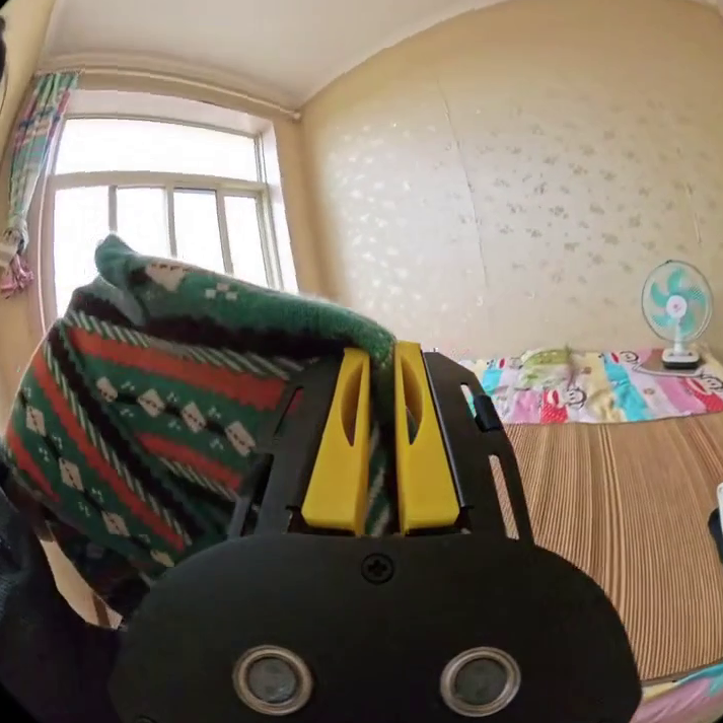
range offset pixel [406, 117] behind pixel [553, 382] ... 1.4 ft
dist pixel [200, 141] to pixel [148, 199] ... 2.7 ft
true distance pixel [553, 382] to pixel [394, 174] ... 5.6 ft
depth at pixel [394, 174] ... 5.8 ft
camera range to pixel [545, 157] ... 3.7 ft
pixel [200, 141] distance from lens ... 6.0 ft
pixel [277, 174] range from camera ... 7.0 ft
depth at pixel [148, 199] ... 5.1 ft
